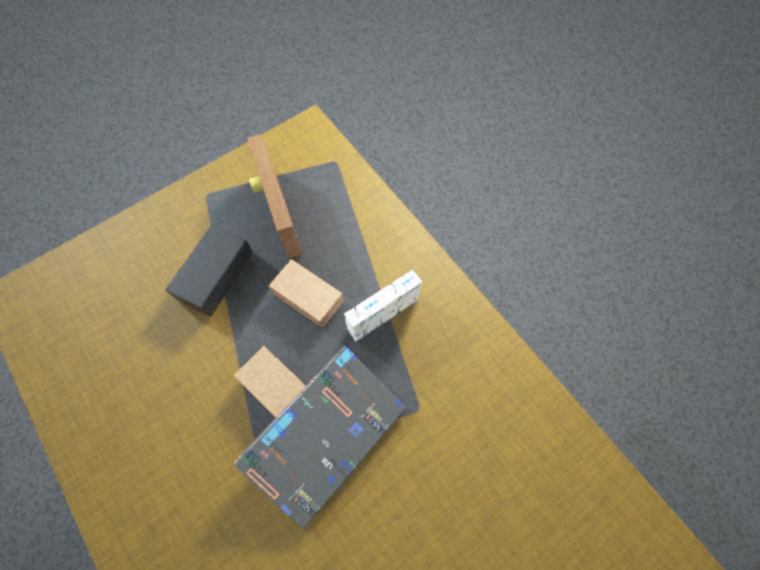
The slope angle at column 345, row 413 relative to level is 23 deg.
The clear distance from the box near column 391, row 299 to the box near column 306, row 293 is 29 mm.
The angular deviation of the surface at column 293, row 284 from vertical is 90 deg.
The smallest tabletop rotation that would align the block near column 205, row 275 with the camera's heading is 26 deg.
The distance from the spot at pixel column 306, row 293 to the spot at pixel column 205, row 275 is 135 mm.
